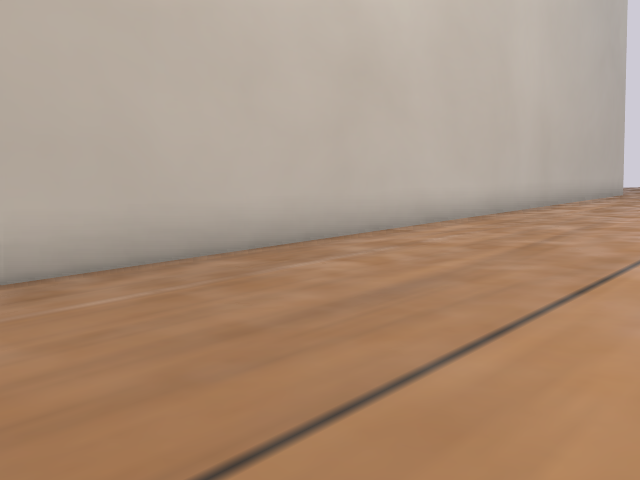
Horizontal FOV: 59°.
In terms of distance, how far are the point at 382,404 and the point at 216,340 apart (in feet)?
0.269

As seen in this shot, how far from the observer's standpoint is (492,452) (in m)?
0.115

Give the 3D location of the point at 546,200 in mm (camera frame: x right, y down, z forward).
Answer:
(388, -68, 970)

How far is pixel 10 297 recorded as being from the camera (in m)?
0.298

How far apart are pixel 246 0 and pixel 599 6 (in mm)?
947

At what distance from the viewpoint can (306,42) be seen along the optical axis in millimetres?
520

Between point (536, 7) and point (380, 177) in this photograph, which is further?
point (536, 7)

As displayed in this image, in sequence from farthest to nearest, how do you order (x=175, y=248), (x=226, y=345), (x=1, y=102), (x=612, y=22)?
(x=612, y=22) > (x=175, y=248) > (x=1, y=102) > (x=226, y=345)

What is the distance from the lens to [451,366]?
168 mm

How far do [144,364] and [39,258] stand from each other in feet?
0.699

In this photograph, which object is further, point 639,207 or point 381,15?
point 639,207

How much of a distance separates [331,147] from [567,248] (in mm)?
237

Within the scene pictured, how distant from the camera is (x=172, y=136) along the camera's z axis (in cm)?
42.0

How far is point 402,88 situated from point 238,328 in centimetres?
48.1

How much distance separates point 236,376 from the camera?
16.5cm

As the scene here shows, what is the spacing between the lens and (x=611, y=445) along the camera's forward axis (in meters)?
0.116

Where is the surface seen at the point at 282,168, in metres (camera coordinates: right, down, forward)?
(-0.033, -0.064, 0.504)

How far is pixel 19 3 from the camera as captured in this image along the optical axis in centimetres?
33.8

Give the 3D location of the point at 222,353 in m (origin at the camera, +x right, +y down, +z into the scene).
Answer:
(-0.032, 0.038, 0.188)

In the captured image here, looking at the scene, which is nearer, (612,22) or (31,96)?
(31,96)

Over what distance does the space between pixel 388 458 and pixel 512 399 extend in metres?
0.044

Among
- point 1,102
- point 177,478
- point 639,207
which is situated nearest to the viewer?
point 177,478

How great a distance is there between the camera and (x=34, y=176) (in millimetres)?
349
